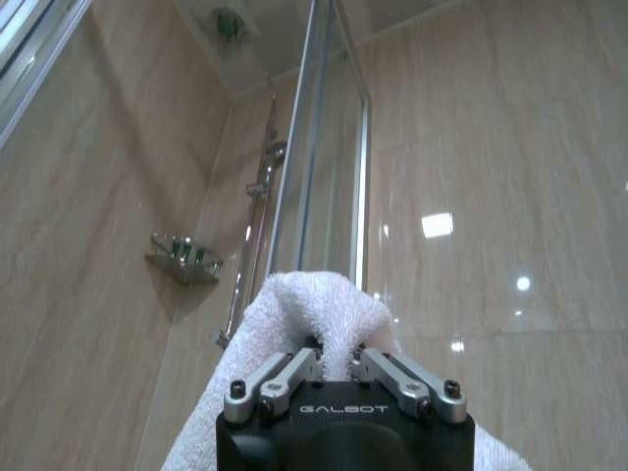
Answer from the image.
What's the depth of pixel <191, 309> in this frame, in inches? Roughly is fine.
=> It's 54 inches away.
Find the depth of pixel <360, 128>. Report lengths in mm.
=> Pixel <360, 128> sits about 1326 millimeters away.
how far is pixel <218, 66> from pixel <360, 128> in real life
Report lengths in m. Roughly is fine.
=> Somewhere around 0.93 meters.
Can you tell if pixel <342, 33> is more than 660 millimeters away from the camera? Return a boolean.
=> true
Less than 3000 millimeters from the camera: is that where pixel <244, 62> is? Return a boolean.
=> true
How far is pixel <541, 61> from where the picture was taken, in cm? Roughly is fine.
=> About 114 centimeters.
